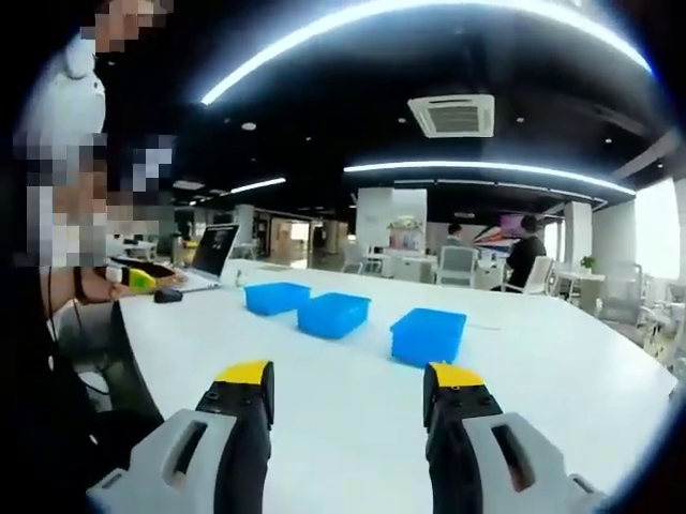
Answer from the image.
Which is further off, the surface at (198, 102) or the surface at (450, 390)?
The surface at (198, 102).
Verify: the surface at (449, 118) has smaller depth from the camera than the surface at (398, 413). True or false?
False.
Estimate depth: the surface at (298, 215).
4.44 m.
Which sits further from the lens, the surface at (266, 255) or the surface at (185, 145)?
The surface at (266, 255).
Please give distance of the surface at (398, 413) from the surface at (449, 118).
2.68 m.
